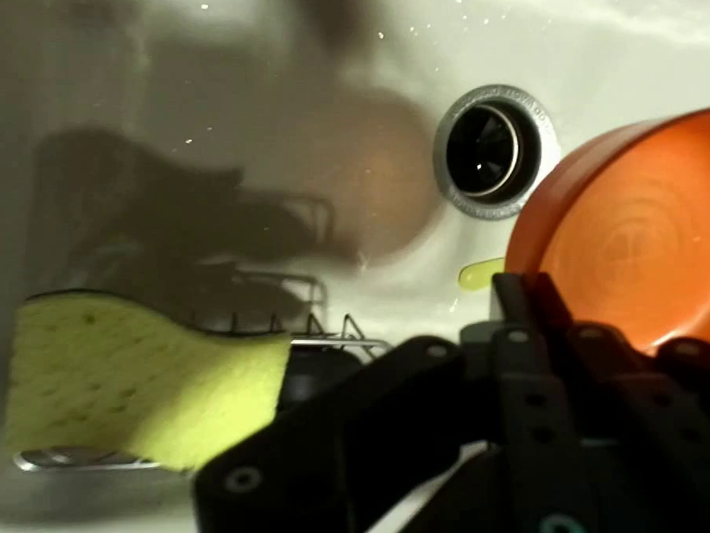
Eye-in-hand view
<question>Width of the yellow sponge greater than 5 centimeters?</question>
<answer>yes</answer>
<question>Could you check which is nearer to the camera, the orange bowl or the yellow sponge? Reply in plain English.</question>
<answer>The orange bowl is nearer the lens.</answer>
